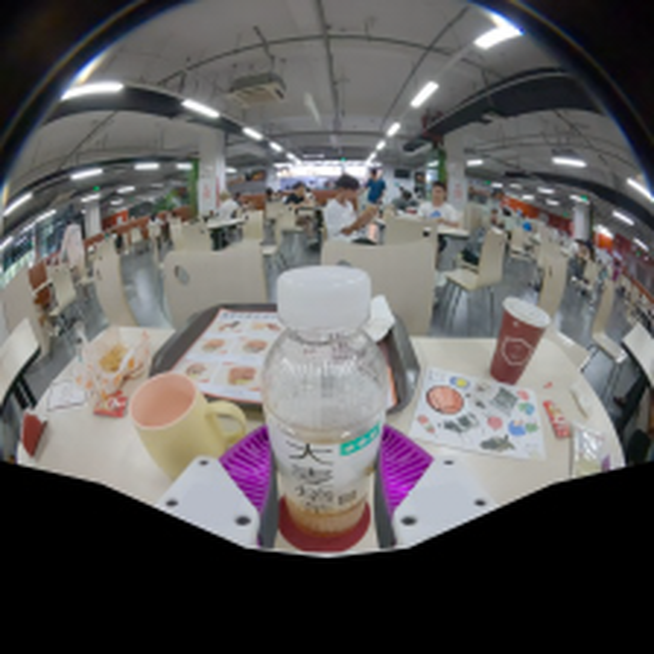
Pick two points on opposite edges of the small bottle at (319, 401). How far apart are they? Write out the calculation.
True size ≈ 4.7 cm
Endpoints: (264, 401), (383, 401)
Apparent size = 383 - 264 = 119 px
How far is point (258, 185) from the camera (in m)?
6.839
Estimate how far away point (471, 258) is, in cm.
227.9
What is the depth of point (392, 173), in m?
6.666
